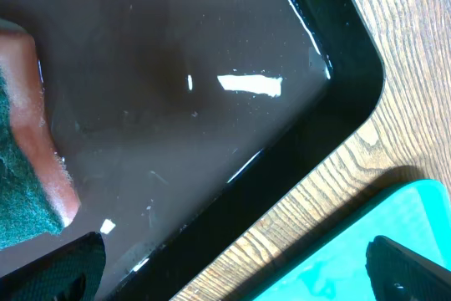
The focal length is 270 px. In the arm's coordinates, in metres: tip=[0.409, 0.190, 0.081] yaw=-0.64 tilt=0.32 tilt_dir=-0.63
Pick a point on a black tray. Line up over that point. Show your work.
Black tray: at (218, 150)
Spot straight below the gripper: (192, 148)
Gap right in the picture ≈ 0.017 m
Gap up in the picture ≈ -0.004 m
Picture right, in the arm's axes = (cos(yaw), sin(yaw)) = (cos(-0.64), sin(-0.64)) = (0.802, -0.597)
Picture up, in the arm's axes = (-sin(yaw), cos(yaw)) = (0.597, 0.802)
Move = gap right · picture right + gap up · picture up = 0.017 · (0.802, -0.597) + (-0.004) · (0.597, 0.802) = (0.011, -0.013) m
Goal = tip + move = (0.409, 0.190) + (0.011, -0.013) = (0.420, 0.177) m
Distance to move = √(0.011² + (-0.013)²) = 0.017 m
Lined up already (within 0.02 m)? 0.017 < 0.02, so yes
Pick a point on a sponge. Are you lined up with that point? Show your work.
Sponge: at (2, 167)
Spot straight below the gripper: (192, 148)
Gap right in the picture ≈ -0.085 m
Gap up in the picture ≈ 0.014 m (measured parallel to the ground, though from here the point appears below the landing spot)
Picture right, in the arm's axes = (cos(yaw), sin(yaw)) = (cos(-0.64), sin(-0.64)) = (0.802, -0.597)
Picture up, in the arm's axes = (-sin(yaw), cos(yaw)) = (0.597, 0.802)
Move = gap right · picture right + gap up · picture up = -0.085 · (0.802, -0.597) + 0.014 · (0.597, 0.802) = (-0.060, 0.062) m
Goal = tip + move = (0.409, 0.190) + (-0.060, 0.062) = (0.349, 0.252) m
Distance to move = √((-0.060)² + 0.062²) = 0.086 m
Lined up (within 0.02 m)? 0.086 ≥ 0.02, so no
